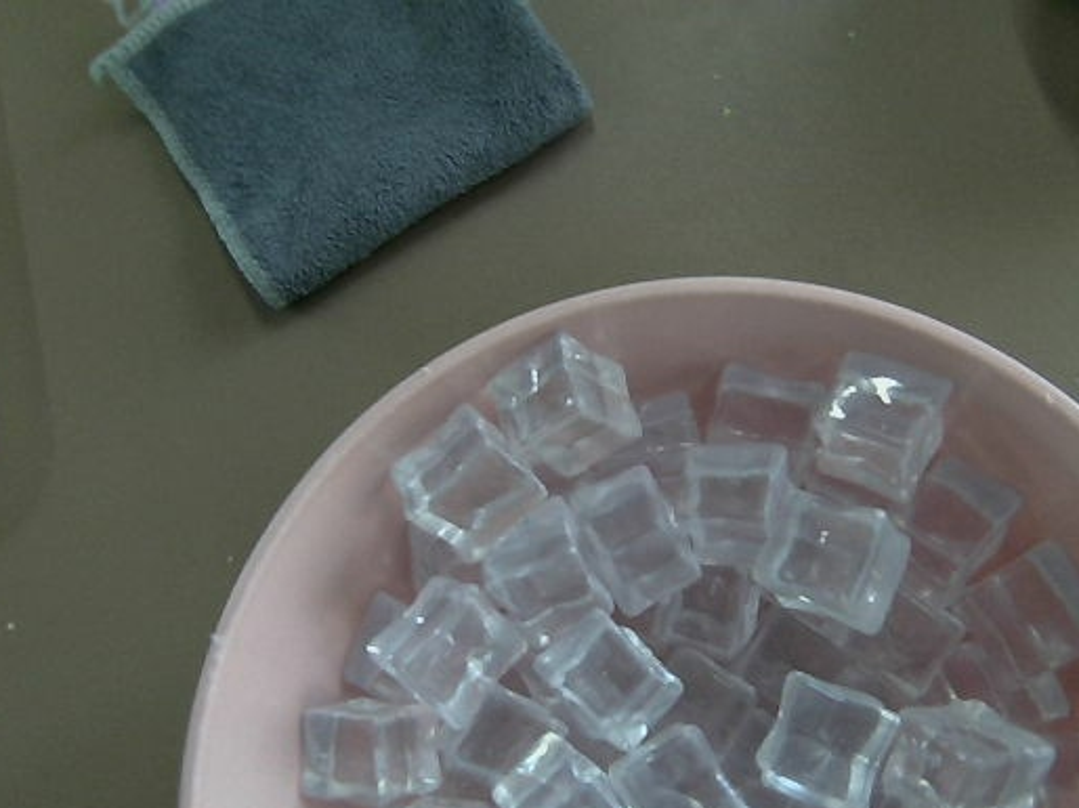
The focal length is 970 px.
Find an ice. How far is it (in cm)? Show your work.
Pixel: (368, 746)
Edges: (305, 752), (437, 752)
Apparent size = 437 - 305 = 132 px
Actual size: about 3.2 cm
Depth = focal length * actual size / apparent size = 970 * 3.2 / 132 = 23.5 cm
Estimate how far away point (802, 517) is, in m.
0.243
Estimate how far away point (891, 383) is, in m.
0.229
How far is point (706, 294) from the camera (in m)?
0.223
